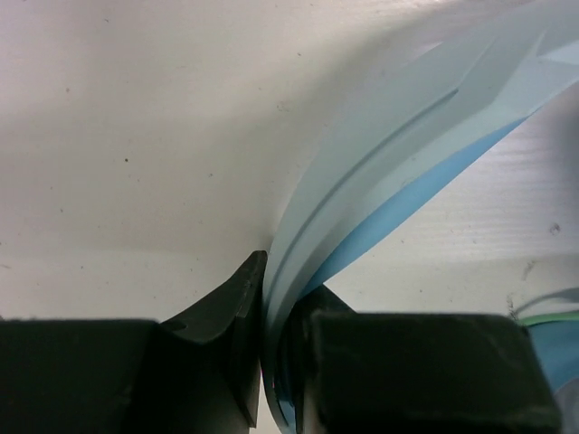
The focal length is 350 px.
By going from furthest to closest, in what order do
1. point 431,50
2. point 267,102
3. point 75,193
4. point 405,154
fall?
point 75,193 → point 267,102 → point 431,50 → point 405,154

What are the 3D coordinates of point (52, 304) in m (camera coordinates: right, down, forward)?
(-0.122, 0.042, 0.178)

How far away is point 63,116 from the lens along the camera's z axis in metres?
0.125

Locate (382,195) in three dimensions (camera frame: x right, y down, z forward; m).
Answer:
(0.020, -0.006, 0.078)

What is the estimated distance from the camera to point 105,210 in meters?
0.146

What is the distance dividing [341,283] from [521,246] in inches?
3.05

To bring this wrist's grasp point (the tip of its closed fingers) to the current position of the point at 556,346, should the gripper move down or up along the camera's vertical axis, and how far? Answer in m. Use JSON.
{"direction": "down", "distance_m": 0.044}

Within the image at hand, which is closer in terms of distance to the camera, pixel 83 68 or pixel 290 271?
pixel 290 271

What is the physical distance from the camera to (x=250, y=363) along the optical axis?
9.7 cm

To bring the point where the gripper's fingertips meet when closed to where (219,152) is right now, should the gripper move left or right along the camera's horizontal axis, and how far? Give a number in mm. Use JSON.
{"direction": "left", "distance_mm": 21}

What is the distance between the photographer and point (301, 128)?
0.406ft

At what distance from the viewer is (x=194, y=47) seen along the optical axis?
0.363ft

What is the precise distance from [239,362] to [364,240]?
78 millimetres

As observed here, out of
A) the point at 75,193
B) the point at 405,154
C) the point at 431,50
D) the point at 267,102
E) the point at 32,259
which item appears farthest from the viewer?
the point at 32,259

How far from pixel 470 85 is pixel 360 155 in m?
0.027

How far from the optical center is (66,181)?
0.139m

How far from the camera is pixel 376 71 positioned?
0.369ft

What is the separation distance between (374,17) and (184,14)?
5.7 centimetres

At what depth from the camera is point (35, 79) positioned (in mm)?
118

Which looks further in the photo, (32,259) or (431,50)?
(32,259)

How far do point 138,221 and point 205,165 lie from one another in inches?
1.62

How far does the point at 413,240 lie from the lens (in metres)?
0.148

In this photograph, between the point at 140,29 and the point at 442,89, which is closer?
the point at 442,89

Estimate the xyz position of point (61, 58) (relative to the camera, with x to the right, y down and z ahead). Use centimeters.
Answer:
(-7.5, -5.3, 11.4)

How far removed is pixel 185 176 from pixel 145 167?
1.5 cm

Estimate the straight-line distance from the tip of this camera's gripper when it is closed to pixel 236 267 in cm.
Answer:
2.2

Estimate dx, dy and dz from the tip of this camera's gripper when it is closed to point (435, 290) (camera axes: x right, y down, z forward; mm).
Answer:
(72, 16, 14)
